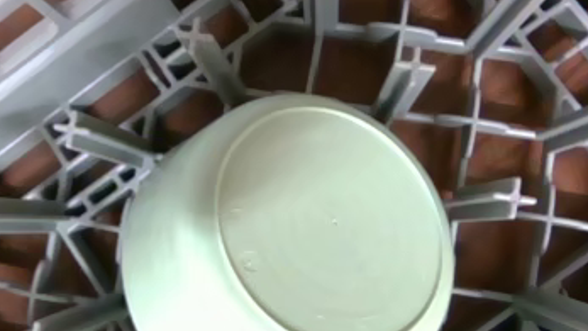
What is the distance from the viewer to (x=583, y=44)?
257mm

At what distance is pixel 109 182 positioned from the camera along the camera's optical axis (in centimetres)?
26.6

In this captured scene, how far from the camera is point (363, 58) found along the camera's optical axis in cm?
27.0

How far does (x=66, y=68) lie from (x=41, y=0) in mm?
47

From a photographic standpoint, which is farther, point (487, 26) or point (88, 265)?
point (88, 265)

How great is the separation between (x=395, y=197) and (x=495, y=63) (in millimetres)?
130

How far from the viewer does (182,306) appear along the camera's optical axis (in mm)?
158

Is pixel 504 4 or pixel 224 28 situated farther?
pixel 224 28

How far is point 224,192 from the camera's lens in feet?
0.505

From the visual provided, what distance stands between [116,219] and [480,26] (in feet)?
0.618

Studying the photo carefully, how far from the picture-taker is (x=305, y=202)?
0.161 meters

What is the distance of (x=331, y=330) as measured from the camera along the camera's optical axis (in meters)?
0.152

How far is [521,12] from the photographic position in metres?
0.206

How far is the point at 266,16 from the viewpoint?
27.5 centimetres

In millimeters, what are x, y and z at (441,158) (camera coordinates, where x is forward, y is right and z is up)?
(263, 69, 3)

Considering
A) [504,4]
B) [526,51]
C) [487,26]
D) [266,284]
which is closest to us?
[266,284]

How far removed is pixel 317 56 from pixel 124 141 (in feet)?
0.330

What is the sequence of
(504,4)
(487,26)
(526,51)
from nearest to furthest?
(504,4) < (487,26) < (526,51)

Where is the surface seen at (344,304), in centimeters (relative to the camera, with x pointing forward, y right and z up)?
(15.6, 1.4, -4.0)

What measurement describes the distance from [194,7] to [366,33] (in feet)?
0.277

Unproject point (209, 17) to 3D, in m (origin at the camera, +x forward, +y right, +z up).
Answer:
(0.276, -0.043, 0.073)

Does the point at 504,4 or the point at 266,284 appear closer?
the point at 266,284

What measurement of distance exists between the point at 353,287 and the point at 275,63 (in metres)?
0.146
